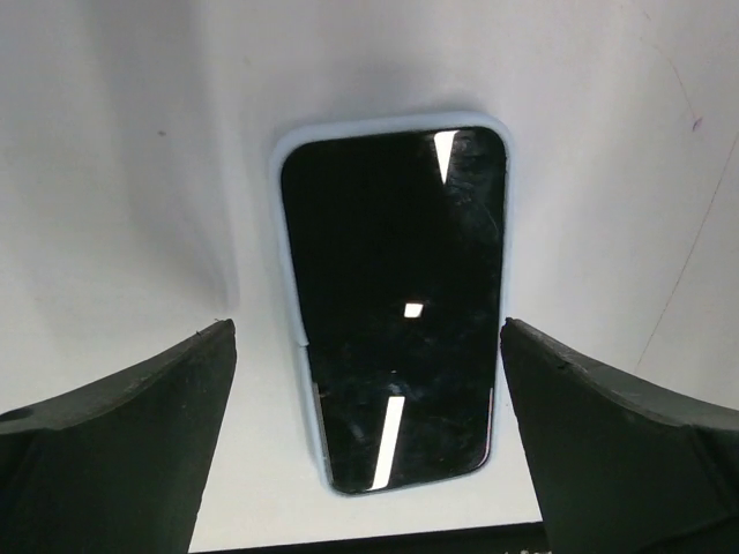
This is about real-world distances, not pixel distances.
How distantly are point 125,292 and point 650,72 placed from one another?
0.178 meters

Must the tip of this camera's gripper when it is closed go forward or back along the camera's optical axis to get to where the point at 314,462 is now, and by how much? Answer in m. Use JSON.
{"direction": "forward", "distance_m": 0.040}

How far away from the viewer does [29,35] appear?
0.110m

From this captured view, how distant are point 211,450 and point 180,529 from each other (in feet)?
0.077

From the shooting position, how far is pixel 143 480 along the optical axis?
90mm

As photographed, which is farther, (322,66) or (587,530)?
(322,66)

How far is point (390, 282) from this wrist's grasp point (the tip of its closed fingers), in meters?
0.017

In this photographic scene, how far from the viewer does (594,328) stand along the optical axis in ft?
0.597

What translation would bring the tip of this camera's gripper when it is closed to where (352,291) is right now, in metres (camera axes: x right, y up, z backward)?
(-0.005, 0.012, -0.001)

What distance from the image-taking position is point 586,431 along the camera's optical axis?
0.299 feet

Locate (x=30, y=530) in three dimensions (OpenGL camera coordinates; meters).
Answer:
(-0.049, -0.037, -0.064)

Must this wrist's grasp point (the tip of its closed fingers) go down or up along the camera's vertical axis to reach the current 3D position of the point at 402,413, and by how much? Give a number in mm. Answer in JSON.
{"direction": "down", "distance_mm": 37}

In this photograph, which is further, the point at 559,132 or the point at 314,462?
the point at 314,462

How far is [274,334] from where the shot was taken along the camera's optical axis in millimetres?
157

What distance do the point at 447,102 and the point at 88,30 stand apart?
96mm

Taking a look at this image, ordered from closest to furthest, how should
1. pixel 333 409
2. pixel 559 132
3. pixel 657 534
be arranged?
pixel 657 534, pixel 559 132, pixel 333 409

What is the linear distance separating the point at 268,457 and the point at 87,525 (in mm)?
114

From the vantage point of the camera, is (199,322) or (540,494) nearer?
(540,494)

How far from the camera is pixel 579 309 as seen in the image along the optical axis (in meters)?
0.176

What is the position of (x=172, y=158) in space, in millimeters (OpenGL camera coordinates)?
(-56, 33, -128)

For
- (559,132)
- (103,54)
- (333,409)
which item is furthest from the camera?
(333,409)

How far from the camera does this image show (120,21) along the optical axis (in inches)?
4.42

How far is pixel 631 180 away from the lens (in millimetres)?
155

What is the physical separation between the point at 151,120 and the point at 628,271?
170mm

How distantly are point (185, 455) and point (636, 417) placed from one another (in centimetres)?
9.9

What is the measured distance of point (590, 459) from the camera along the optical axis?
9.0 cm

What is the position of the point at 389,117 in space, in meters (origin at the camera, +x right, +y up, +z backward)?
(0.005, 0.046, -0.133)
